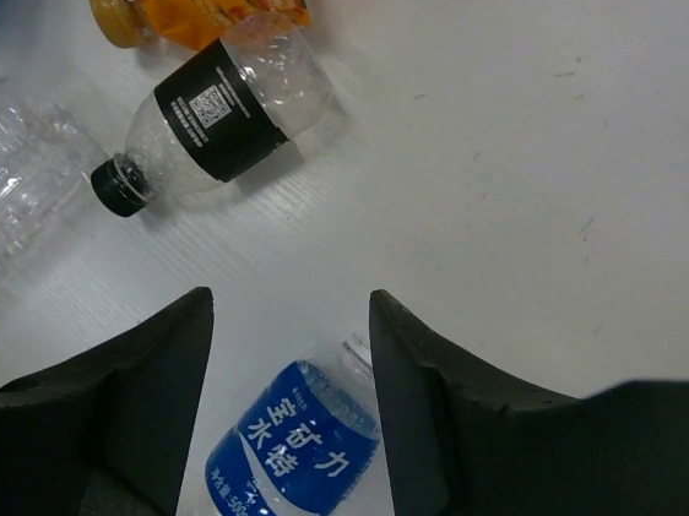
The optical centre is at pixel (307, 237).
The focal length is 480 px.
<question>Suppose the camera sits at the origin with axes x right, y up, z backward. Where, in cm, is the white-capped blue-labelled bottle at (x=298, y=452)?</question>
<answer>(-0.4, -9.0, -20.1)</answer>
